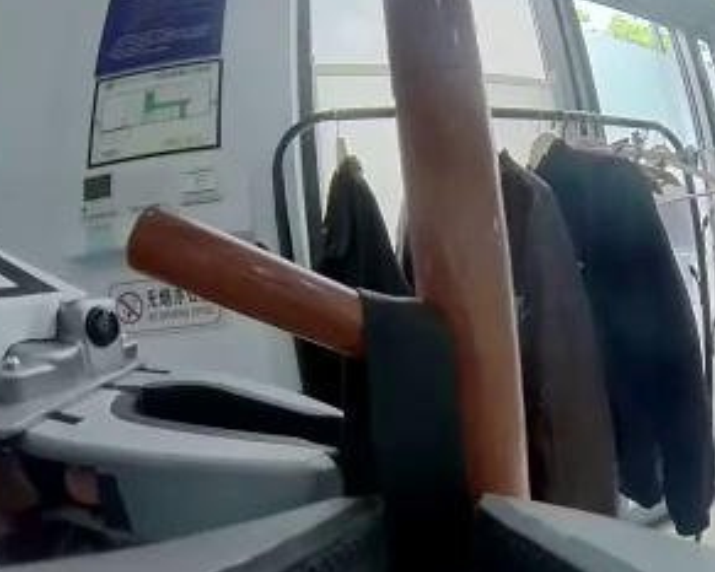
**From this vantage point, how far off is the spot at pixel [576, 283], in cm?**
Depth: 51 cm.

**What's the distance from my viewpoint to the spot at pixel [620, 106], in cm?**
About 118 cm.

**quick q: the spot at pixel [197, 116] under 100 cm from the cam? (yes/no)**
yes

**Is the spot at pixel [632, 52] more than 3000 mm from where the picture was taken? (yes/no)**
no

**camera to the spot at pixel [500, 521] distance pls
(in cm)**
Maybe 8 cm.

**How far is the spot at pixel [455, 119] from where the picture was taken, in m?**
0.12 m or so.

